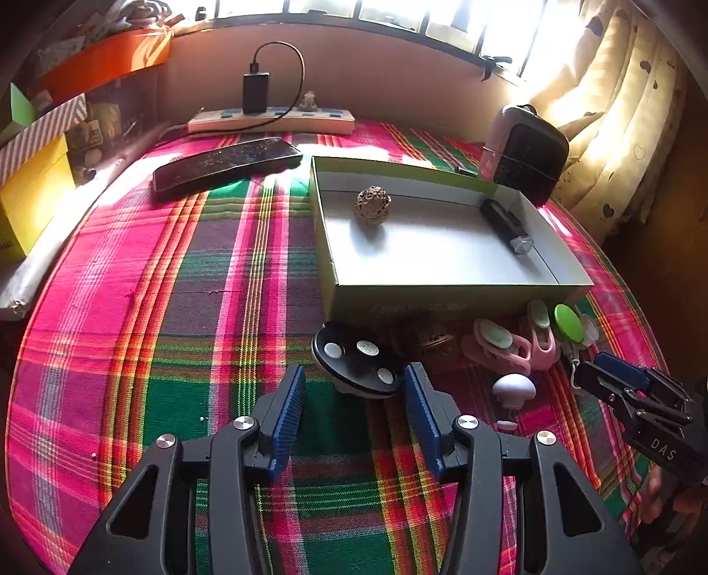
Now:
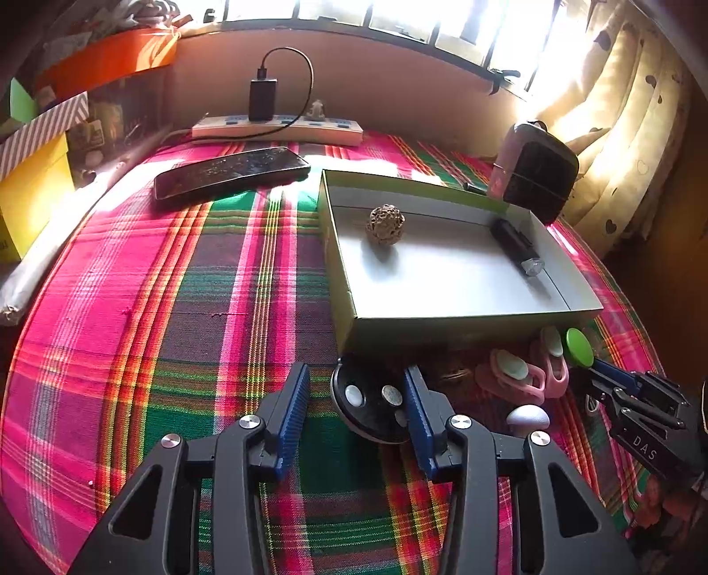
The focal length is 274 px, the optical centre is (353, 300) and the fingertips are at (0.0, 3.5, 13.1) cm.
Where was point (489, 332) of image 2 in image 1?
[473, 301]
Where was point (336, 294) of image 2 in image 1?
[322, 267]
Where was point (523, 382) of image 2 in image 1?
[508, 351]
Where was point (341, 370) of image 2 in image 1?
[322, 330]
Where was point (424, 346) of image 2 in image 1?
[407, 315]
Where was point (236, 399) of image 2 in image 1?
[230, 367]
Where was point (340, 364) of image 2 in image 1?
[323, 327]
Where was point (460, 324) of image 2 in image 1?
[444, 292]
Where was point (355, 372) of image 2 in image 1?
[334, 331]
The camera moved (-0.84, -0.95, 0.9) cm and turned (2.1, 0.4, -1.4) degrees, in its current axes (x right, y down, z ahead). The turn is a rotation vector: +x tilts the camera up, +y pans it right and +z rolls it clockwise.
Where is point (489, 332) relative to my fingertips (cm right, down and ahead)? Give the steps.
Match in image 1: (473, 301)
Lens distortion: too large to triangulate
Depth ≈ 13.9 cm
Right of the camera ≈ 7.6 cm
Down from the camera ≈ 1.8 cm
From the fingertips = (right, down, depth) − fingertips = (7.6, 1.8, 13.9) − (0.0, 3.5, 13.1) = (7.6, -1.7, 0.8) cm
Between the fingers? no
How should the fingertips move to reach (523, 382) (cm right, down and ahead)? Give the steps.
Match in image 1: (508, 351)
Lens distortion: too large to triangulate
Depth ≈ 12.4 cm
Right of the camera ≈ 9.3 cm
Down from the camera ≈ 4.5 cm
From the fingertips = (right, down, depth) − fingertips = (9.3, 4.5, 12.4) − (0.0, 3.5, 13.1) = (9.3, 1.0, -0.7) cm
Between the fingers? no
